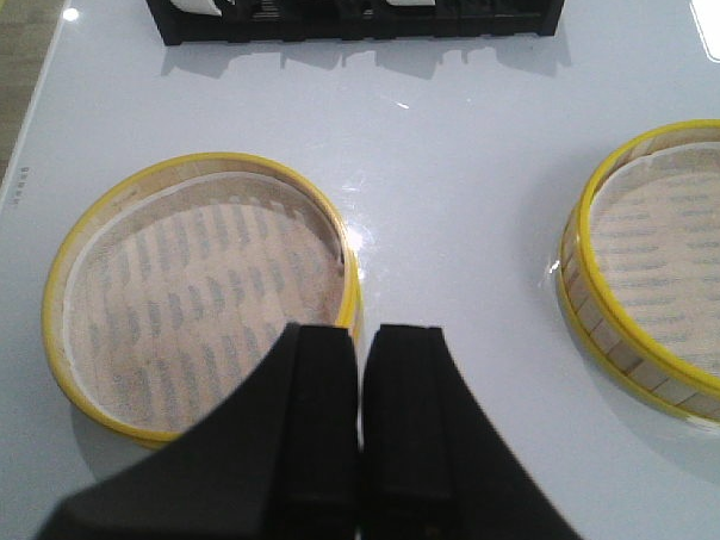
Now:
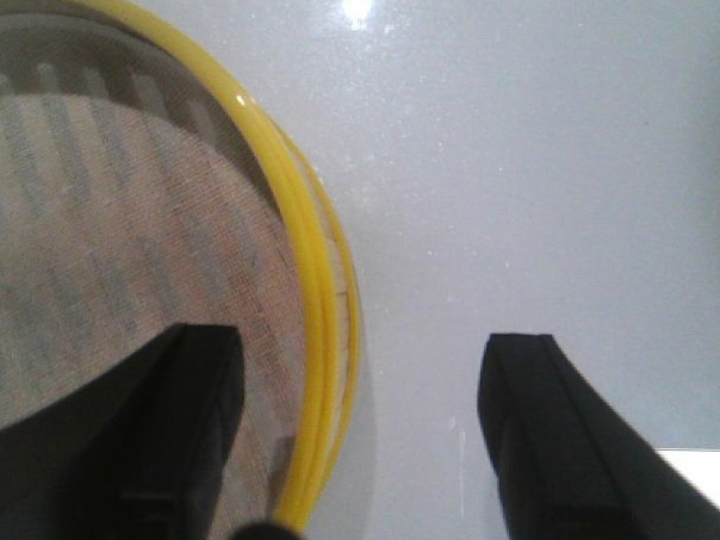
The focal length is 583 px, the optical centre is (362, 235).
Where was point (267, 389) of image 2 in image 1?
[321, 320]
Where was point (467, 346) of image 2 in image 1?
[411, 322]
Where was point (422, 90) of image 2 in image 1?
[394, 216]
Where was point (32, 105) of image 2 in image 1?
[227, 208]
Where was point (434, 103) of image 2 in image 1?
[399, 221]
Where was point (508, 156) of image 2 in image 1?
[431, 244]
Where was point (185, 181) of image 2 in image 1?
[291, 238]
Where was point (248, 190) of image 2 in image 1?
[318, 241]
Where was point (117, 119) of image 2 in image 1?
[264, 214]
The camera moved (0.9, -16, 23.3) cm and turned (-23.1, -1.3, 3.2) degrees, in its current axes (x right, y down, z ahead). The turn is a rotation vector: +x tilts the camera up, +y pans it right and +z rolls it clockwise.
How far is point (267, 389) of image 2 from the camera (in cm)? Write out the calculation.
Same point in image 1: (321, 320)
Lens distortion: small
Corrected for the turn = (321, 320) rotated by (23.1, 1.3, -3.2) degrees = (332, 83)
Shift in y = 83 − 389 = -306 px
Pixels from centre = 83 − 235 = -152 px
Depth = (focal length × move down − pixels from centre × move ahead) / shift = (583 × (-16) − (-152) × 23.3) / (-306) = (-9328 − (-3541.6)) / (-306) = -5786.4 / (-306) = 18.9 cm
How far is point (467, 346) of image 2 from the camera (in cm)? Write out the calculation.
Same point in image 1: (411, 322)
Lens distortion: small
Corrected for the turn = (411, 322) rotated by (23.1, 1.3, -3.2) degrees = (424, 80)
Shift in y = 80 − 346 = -266 px
Pixels from centre = 80 − 235 = -155 px
Depth = (focal length × move down − pixels from centre × move ahead) / shift = (583 × (-16) − (-155) × 23.3) / (-266) = (-9328 − (-3611.5)) / (-266) = -5716.5 / (-266) = 21.5 cm
